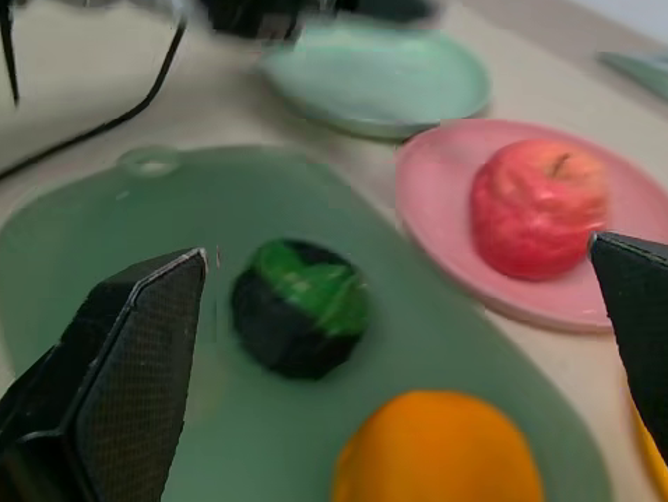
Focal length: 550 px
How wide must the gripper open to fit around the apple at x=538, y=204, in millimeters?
78 mm.

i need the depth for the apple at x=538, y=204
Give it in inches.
11 in.

